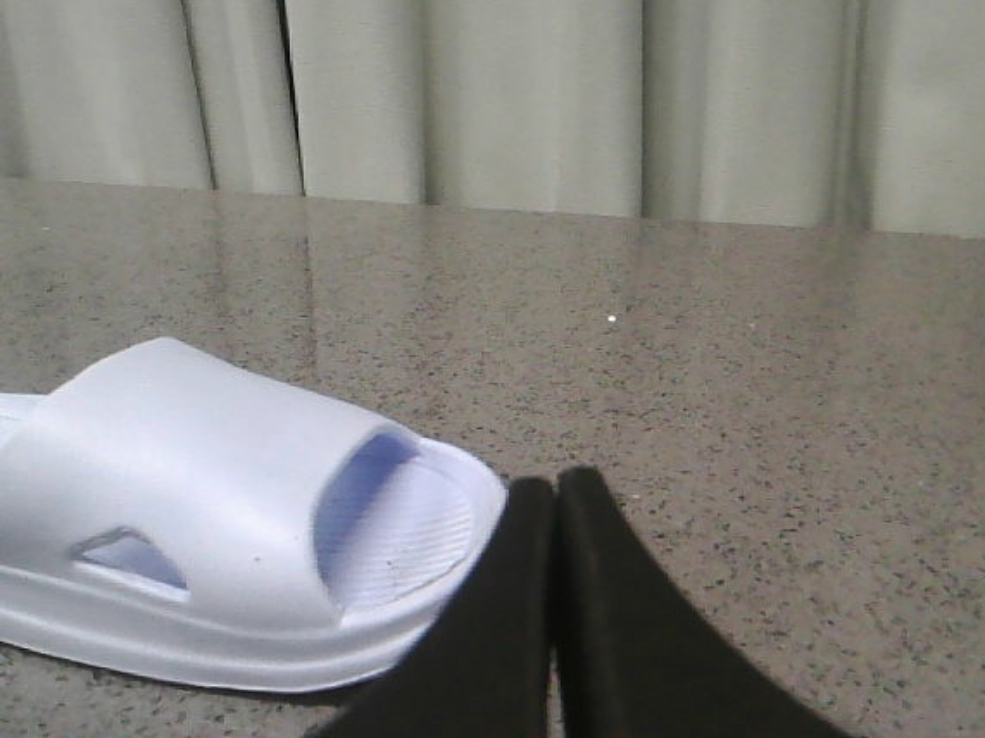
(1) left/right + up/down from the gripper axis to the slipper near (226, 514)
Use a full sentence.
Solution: The alignment correction needed for the slipper near (226, 514) in the gripper's own frame is 8.1 centimeters to the left and 5.0 centimeters down.
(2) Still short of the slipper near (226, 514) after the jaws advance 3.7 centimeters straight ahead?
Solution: yes
